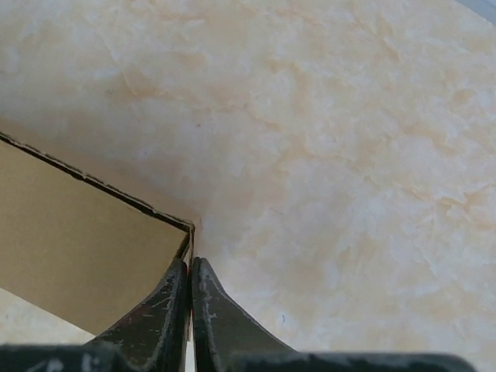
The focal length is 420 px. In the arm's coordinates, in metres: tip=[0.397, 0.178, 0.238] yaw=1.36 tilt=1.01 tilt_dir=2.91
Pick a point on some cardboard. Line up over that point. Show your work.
Cardboard: at (2, 201)
Where the gripper would land: (186, 268)
Error right in the picture ~ -0.082 m
Error up in the picture ~ 0.028 m
Picture right, in the arm's axes = (cos(yaw), sin(yaw)) = (cos(1.36), sin(1.36)) = (0.209, 0.978)
Picture up, in the arm's axes = (-sin(yaw), cos(yaw)) = (-0.978, 0.209)
Move = error right * picture right + error up * picture up = -0.082 * (0.209, 0.978) + 0.028 * (-0.978, 0.209) = (-0.045, -0.074) m
Goal = tip + move = (0.397, 0.178) + (-0.045, -0.074) = (0.352, 0.104) m
Length of the move = sqrt((-0.045)**2 + (-0.074)**2) = 0.087 m
Lined up to begin with (within 0.02 m)? 0.087 >= 0.02, so no
